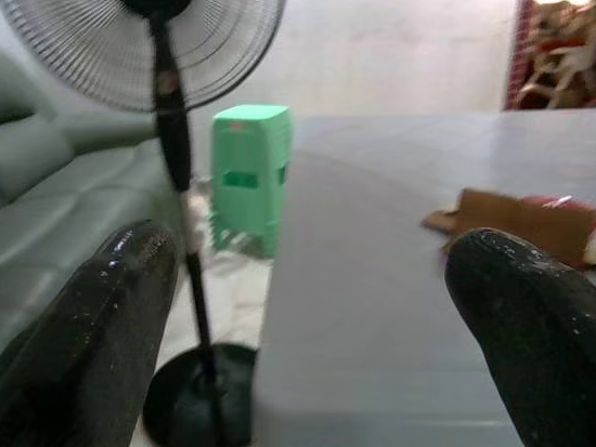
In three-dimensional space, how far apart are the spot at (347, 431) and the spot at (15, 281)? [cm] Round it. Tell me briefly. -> About 91 centimetres.
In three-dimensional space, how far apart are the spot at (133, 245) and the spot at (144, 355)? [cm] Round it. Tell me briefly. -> About 2 centimetres.
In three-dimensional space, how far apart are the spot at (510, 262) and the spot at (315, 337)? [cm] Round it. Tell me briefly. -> About 23 centimetres.
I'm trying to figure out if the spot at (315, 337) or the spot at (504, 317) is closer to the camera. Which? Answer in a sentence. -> The spot at (504, 317) is in front.
